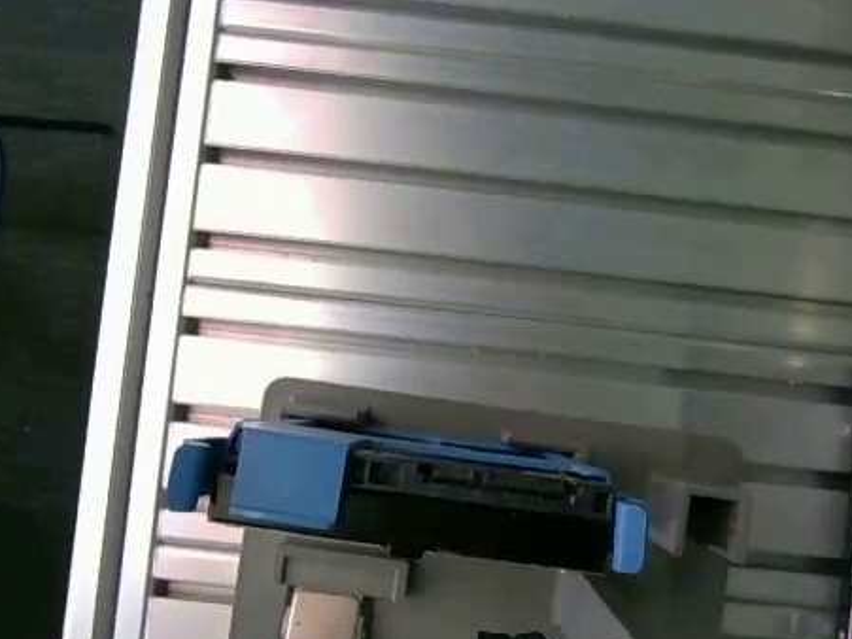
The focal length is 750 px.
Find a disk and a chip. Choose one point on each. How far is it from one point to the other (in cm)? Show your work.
Disk: at (416, 496), depth: about 18.5 cm
Chip: at (322, 626), depth: about 31.9 cm
Difference in the image plane: about 9.4 cm
Depth difference = 31.9 - 18.5 = 13.4 cm
Distance = sqrt(difference in the image plane^2 + depth difference^2) = sqrt(9.4^2 + 13.4^2) = 16.4 cm
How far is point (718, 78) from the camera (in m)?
0.35
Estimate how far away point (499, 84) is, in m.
0.35
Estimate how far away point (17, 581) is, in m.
1.14
